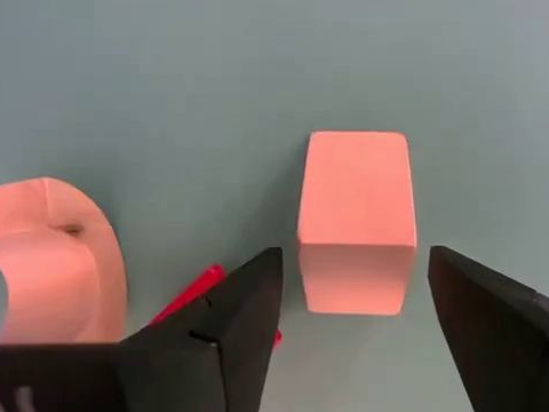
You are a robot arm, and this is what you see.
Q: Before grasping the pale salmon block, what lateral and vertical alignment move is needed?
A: left 0.5 centimeters, up 1.9 centimeters
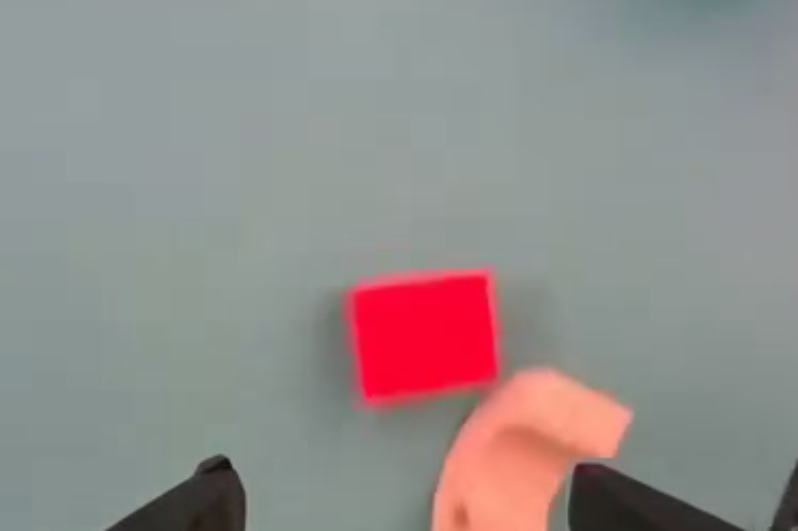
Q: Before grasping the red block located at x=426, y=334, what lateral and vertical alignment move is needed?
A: right 0.9 centimeters, up 0.4 centimeters
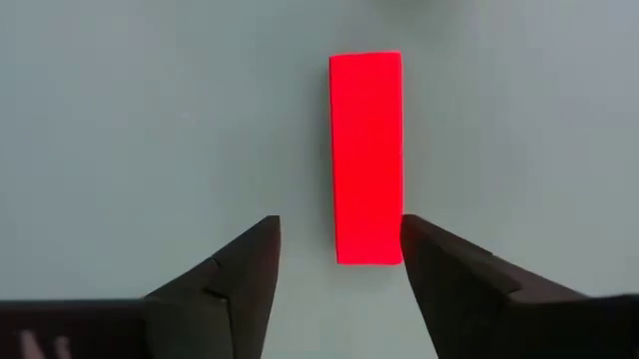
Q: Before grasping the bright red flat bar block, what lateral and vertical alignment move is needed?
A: right 1.1 centimeters, up 1.3 centimeters
